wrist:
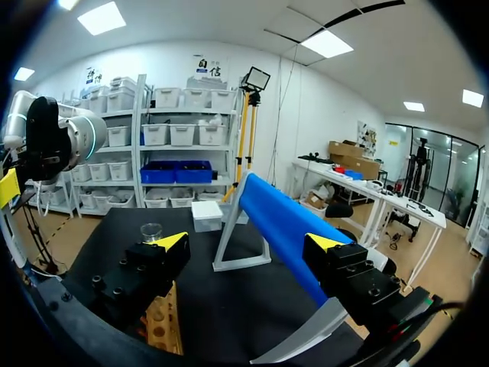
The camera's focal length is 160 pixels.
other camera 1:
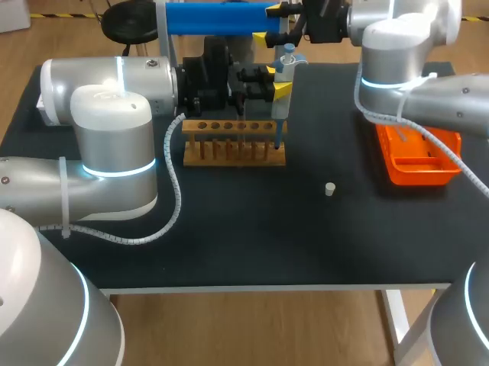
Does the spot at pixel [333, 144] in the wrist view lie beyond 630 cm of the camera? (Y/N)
N

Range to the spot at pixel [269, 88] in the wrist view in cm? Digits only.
232

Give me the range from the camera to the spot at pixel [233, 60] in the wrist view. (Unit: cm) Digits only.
201

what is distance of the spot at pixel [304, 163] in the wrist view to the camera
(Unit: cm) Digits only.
226

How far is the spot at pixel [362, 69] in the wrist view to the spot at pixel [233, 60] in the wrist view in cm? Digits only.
232

